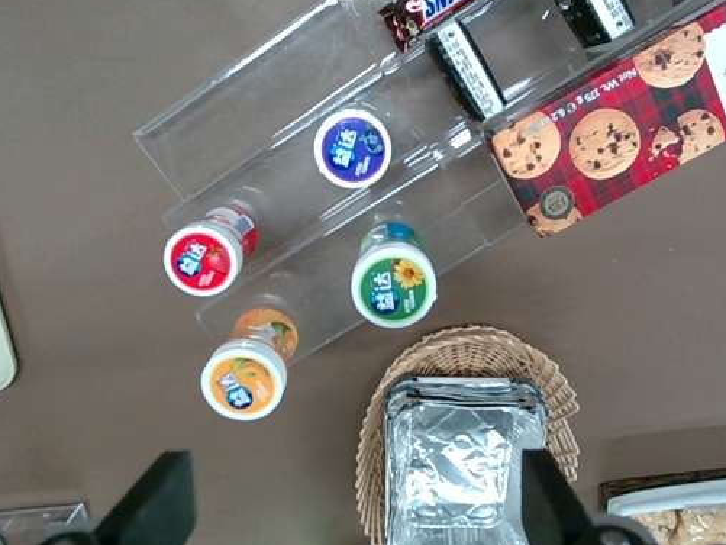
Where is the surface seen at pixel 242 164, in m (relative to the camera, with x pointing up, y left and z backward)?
(0.105, 0.116, -0.562)

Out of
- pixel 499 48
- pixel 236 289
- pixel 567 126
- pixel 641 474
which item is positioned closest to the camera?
pixel 567 126

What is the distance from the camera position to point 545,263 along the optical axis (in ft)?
1.931

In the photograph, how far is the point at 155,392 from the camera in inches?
25.73

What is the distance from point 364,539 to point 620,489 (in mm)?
308

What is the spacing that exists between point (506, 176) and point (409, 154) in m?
0.182

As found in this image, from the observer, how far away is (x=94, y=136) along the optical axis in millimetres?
565

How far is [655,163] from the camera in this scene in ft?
1.219

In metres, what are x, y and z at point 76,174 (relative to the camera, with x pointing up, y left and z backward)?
(0.095, 0.277, -0.577)

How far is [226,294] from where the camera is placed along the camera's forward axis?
1.901 ft

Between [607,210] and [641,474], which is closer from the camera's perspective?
[607,210]

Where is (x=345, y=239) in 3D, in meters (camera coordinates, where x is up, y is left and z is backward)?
(0.033, 0.017, -0.576)

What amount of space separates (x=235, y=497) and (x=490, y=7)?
23.48 inches

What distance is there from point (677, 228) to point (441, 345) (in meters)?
0.270

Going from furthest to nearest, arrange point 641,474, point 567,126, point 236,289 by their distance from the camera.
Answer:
1. point 641,474
2. point 236,289
3. point 567,126

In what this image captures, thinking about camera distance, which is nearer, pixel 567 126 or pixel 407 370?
pixel 567 126

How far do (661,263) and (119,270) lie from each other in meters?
0.561

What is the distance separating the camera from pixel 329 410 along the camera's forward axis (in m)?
0.652

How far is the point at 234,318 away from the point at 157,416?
0.547ft

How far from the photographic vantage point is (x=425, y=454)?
58.1 centimetres

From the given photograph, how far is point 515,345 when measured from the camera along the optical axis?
23.27 inches

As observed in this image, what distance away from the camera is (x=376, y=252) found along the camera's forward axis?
15.23 inches

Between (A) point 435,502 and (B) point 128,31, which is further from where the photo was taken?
(A) point 435,502
